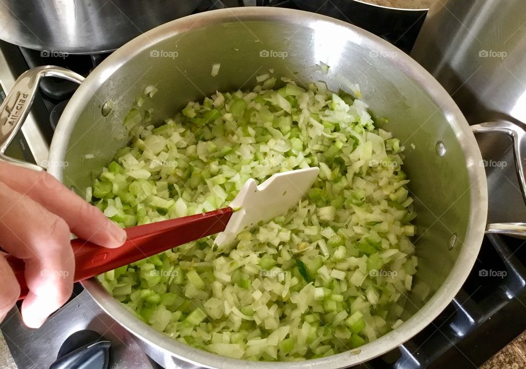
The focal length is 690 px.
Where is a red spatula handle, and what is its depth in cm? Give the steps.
Position in the image: (136, 245)
Opposite edges: (16, 278), (230, 215)
Size in the image = sqrt((230 - 16)^2 + (278 - 215)^2) = 223 px
True size ≈ 12.8 cm
Distance from the camera = focal length * true size / size in the image = 690 * 12.8 / 223 = 39.6 cm
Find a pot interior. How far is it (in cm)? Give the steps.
Position in the image: (297, 58)
Opposite edges: (113, 55), (485, 183)
Size in the image = sqrt((485 - 113)^2 + (183 - 55)^2) = 393 px
True size ≈ 27.5 cm
Distance from the camera = focal length * true size / size in the image = 690 * 27.5 / 393 = 48.3 cm
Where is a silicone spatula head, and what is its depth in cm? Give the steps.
Position in the image: (266, 200)
Opposite edges: (215, 241), (316, 168)
Size in the image = sqrt((316 - 215)^2 + (241 - 168)^2) = 125 px
True size ≈ 8.6 cm
Distance from the camera = focal length * true size / size in the image = 690 * 8.6 / 125 = 47.5 cm
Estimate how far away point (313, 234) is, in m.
0.492
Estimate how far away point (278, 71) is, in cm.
53.7
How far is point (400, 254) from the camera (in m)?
0.489
